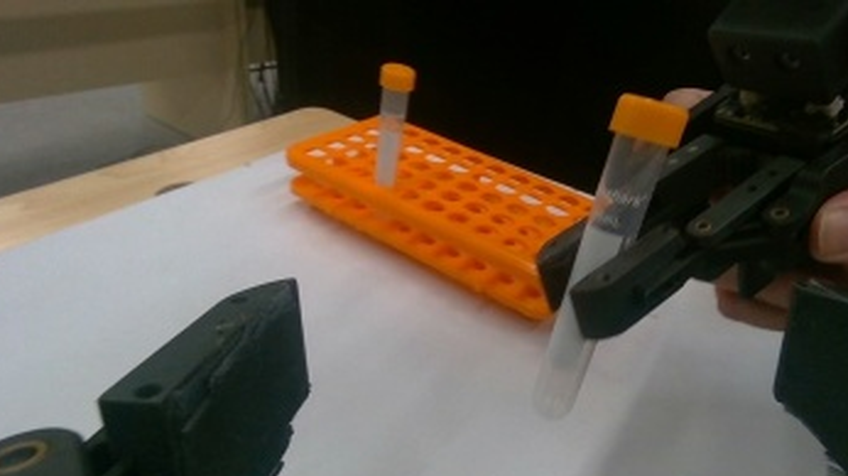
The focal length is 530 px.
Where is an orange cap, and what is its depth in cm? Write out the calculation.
Position in the image: (648, 119)
Endpoints: (616, 111), (682, 128)
Size in pixels = √((682 − 616)² + (128 − 111)²) = 68 px
Real size ≈ 1.9 cm
Depth = focal length × real size ÷ size in pixels = 530 × 1.9 ÷ 68 = 14.8 cm
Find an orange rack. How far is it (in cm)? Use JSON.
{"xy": [469, 214], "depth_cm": 37.1}
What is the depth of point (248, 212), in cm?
41.5
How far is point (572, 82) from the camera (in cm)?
105.1
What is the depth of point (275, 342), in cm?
8.6
